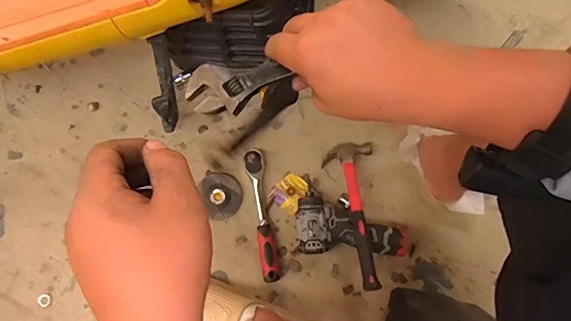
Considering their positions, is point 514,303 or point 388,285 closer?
point 514,303

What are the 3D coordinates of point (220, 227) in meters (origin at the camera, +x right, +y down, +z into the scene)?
(-0.127, 0.133, 0.835)

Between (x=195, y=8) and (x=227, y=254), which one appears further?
(x=227, y=254)

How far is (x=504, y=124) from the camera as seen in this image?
11.18 inches

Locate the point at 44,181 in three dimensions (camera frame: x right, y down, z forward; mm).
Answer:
(-485, 43, 851)

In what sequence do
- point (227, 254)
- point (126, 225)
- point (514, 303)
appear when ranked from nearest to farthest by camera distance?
1. point (126, 225)
2. point (514, 303)
3. point (227, 254)

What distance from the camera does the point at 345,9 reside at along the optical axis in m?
0.311

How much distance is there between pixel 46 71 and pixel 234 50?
0.420 meters

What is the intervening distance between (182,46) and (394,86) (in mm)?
584

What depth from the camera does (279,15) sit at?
2.396 ft

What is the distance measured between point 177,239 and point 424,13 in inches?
35.94

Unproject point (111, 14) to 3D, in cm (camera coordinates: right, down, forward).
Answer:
(-24.4, -20.4, 59.3)

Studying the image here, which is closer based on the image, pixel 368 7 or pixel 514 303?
pixel 368 7

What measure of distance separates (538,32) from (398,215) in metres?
0.577

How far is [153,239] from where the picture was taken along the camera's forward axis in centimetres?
22.3

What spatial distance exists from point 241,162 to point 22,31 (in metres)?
0.428

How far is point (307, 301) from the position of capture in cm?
82.2

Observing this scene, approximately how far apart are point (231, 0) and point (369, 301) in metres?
0.598

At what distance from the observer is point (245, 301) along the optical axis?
0.755m

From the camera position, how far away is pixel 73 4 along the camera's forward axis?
59.1cm

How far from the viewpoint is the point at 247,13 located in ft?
2.291

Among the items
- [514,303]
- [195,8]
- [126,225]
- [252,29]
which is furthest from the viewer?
[252,29]

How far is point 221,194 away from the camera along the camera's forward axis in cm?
84.3
